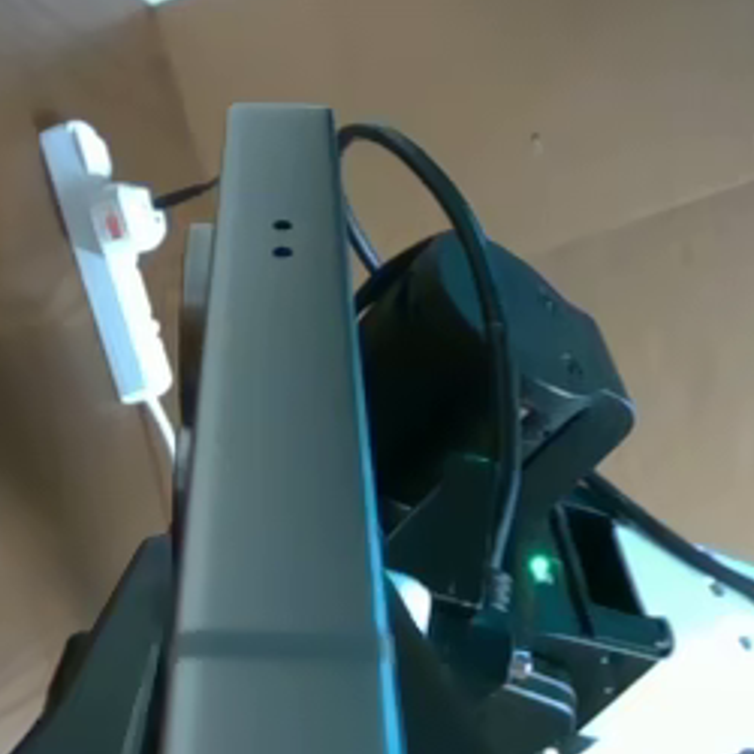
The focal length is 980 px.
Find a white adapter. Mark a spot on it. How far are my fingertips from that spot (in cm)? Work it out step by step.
Where the fingertips would meet: pixel (278, 590), depth: about 9.5 cm
White adapter: pixel (116, 224), depth: about 69.4 cm
Ahead = object depth - fingertip depth = 69.4 - 9.5 = 59.9 cm
Right of the fingertips: about -12.0 cm
Down from the fingertips: about -4.7 cm
Straight-line distance = sqrt(ahead^2 + right^2 + down^2) = sqrt(59.9^2 + (-12.0)^2 + (-4.7)^2) = 61.3 cm
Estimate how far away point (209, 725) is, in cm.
6.4
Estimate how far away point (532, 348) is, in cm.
23.9
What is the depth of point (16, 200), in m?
0.641
